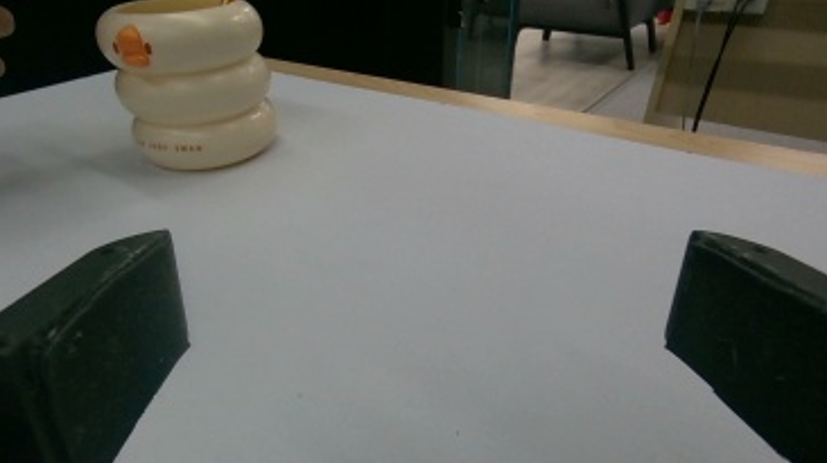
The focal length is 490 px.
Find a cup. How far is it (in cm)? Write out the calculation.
Location: (190, 84)
Endpoints: (118, 95), (267, 68)
Apparent size = √((267 - 118)² + (95 - 68)²) = 151 px
Actual size ≈ 9.7 cm
Depth = focal length · actual size / apparent size = 490 · 9.7 / 151 = 31.5 cm
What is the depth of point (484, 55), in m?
1.84
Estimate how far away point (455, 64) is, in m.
1.63
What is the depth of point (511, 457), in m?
0.16
